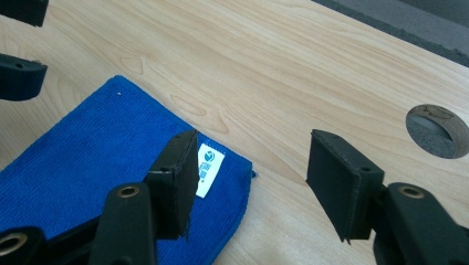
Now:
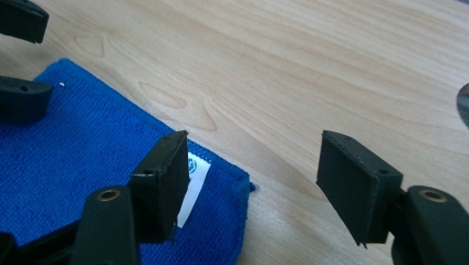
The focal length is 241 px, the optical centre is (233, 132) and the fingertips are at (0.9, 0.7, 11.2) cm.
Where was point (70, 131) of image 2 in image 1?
[122, 128]
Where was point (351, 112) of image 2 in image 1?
[328, 123]
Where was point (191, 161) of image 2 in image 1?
[211, 153]
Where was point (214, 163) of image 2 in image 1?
[227, 155]
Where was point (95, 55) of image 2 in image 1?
[136, 73]
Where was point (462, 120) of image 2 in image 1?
[409, 133]
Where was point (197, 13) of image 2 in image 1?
[214, 44]
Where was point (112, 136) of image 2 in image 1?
[152, 133]
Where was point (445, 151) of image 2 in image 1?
[397, 155]
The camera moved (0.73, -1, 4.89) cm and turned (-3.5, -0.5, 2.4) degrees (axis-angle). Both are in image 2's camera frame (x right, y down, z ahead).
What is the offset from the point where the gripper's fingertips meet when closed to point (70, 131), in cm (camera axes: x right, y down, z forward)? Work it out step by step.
Match in image 1: (122, 128)
Lens distortion: small
Without the rotation = (122, 128) rotated by (3.5, 0.5, -2.4) degrees = (124, 118)
Shift in x = 124 − 70 = 54 px
Pixels from centre = 124 − 233 = -109 px
Depth = (focal length × move right − pixels from centre × move ahead) ÷ shift = (241 × 0.73 − (-109) × 4.89) ÷ 54 = (175.93 − (-533.01)) ÷ 54 = 708.94 ÷ 54 = 13.1 cm
Right of the camera ≈ -9.0 cm
Down from the camera ≈ 0.0 cm
From the fingertips = (right, down, depth) − fingertips = (-9.0, 0.0, 13.1) − (0.9, 0.7, 11.2) = (-9.9, -0.7, 1.9) cm
Would the fingertips close on that exact spot? no
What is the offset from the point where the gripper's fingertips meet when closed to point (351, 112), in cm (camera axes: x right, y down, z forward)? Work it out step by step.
Match in image 1: (328, 123)
Lens distortion: small
Without the rotation = (328, 123) rotated by (3.5, 0.5, -2.4) degrees = (330, 104)
Shift in x = 330 − 351 = -21 px
Pixels from centre = 330 − 233 = 97 px
Depth = (focal length × move right − pixels from centre × move ahead) ÷ shift = (241 × 0.73 − 97 × 4.89) ÷ (-21) = (175.93 − 474.33) ÷ (-21) = -298.4 ÷ (-21) = 14.2 cm
Right of the camera = (x − centre x) × depth ÷ focal length = (351 − 233) × 14.2 ÷ 241 = 7.0 cm
Down from the camera = (y − centre y) × depth ÷ focal length = (112 − 132) × 14.2 ÷ 241 = -1.2 cm
From the fingertips = (right, down, depth) − fingertips = (7.0, -1.2, 14.2) − (0.9, 0.7, 11.2) = (6.1, -1.9, 3.0) cm
Would the fingertips close on that exact spot? no
